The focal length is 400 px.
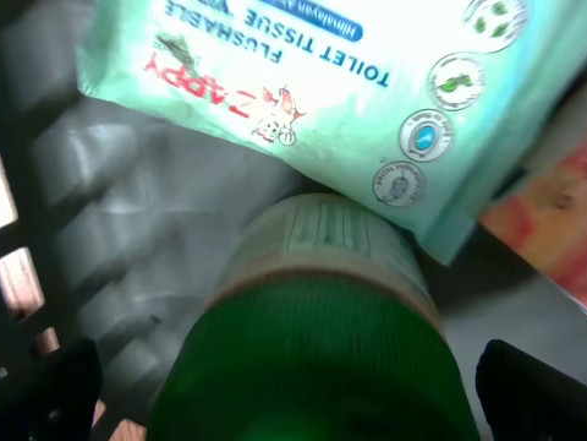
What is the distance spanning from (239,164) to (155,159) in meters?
0.031

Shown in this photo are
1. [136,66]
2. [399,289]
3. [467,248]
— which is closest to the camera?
[399,289]

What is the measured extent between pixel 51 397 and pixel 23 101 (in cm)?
10.3

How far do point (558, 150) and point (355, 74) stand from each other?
0.190 feet

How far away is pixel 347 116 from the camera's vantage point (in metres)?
0.110

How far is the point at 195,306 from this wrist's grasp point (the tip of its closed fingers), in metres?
0.080

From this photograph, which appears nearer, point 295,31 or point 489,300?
point 295,31

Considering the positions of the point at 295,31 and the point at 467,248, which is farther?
the point at 467,248

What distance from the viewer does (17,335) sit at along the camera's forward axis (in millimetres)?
138

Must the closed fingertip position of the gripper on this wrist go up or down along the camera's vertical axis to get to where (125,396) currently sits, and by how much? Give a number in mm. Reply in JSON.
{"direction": "down", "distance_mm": 45}

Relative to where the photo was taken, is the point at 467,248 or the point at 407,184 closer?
the point at 407,184

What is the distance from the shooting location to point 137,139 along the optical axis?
141 mm

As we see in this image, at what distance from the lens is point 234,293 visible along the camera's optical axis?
84mm

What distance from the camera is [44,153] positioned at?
14.0 centimetres

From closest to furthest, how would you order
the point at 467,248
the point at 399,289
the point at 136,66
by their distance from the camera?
the point at 399,289, the point at 136,66, the point at 467,248

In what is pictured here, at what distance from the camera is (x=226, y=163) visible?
141mm

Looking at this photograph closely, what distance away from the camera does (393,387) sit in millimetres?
60

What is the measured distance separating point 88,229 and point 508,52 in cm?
15.3

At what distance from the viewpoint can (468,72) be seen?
0.104 meters

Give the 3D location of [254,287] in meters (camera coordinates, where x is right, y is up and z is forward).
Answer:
(-0.008, -0.014, 0.083)

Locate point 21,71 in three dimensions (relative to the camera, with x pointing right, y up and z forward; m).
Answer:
(-0.091, 0.050, 0.130)

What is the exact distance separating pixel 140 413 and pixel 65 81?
14.0 cm

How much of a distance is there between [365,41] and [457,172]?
0.045m

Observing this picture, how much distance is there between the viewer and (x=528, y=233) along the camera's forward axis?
0.111 m

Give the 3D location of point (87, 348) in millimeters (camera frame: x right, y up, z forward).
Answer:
(-49, -31, 93)

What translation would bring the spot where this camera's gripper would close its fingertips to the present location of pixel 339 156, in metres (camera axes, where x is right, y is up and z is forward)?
(0.016, 0.052, 0.020)

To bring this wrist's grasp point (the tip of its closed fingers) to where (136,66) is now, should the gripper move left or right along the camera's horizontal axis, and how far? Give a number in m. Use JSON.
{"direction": "left", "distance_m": 0.040}
